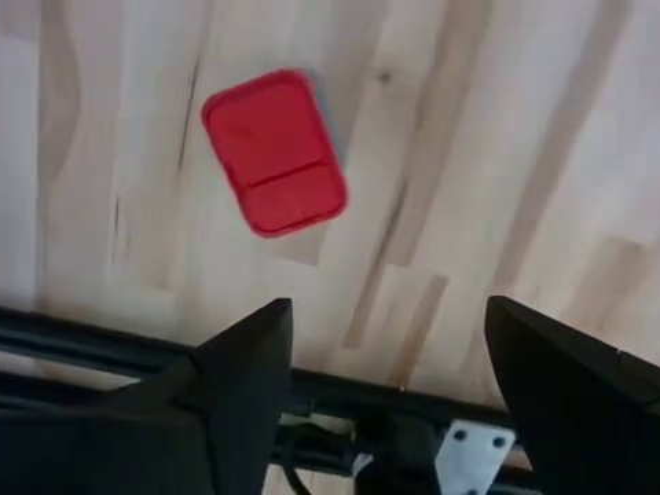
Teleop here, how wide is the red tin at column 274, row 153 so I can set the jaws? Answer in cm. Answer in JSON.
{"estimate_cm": 4.7}
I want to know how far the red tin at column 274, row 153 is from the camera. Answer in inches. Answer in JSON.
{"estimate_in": 7.4}
